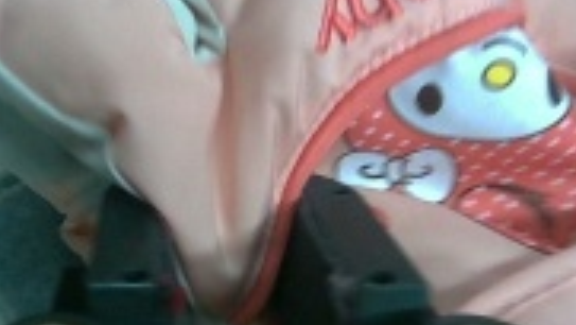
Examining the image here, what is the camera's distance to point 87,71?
0.077 metres

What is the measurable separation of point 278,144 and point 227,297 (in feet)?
0.070

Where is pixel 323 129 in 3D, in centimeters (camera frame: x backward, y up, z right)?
(-8.5, 0.4, 0.4)

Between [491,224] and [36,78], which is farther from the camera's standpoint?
[491,224]

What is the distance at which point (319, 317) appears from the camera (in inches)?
3.02

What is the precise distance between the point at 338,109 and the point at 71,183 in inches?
1.44

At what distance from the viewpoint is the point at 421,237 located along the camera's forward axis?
0.094 metres

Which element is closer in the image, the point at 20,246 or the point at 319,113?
the point at 319,113

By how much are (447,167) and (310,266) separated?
0.027m

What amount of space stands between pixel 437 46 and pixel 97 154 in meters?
0.043

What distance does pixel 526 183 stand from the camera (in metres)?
0.098

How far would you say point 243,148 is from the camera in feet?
0.277

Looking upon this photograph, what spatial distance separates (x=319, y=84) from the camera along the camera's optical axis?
84 mm

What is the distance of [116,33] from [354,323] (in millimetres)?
41

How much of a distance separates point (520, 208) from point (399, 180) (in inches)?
0.67

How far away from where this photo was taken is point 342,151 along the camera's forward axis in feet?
0.304

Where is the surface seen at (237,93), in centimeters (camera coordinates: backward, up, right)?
(-8.4, 0.8, -0.6)

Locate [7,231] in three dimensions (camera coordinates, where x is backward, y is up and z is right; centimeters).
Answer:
(-15.3, -1.6, -6.6)

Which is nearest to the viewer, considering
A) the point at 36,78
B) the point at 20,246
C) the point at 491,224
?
the point at 36,78

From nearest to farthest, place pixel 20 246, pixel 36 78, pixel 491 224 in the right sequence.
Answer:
pixel 36 78, pixel 491 224, pixel 20 246

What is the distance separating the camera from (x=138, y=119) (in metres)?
0.080

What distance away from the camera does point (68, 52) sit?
0.076 metres
